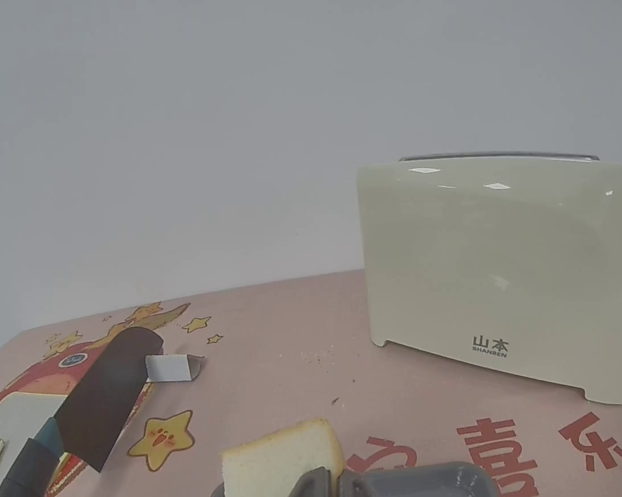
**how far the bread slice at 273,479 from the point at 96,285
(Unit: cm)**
About 59.9 centimetres, straight-line.

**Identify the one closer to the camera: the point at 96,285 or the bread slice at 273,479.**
Closer: the bread slice at 273,479

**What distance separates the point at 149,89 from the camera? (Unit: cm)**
It's about 41.9 centimetres away.

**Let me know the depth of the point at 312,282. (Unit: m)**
About 0.437 metres from the camera.

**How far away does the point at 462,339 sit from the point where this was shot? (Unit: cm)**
Close to 19.6 centimetres.

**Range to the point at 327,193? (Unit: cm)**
Approximately 43.5 centimetres.

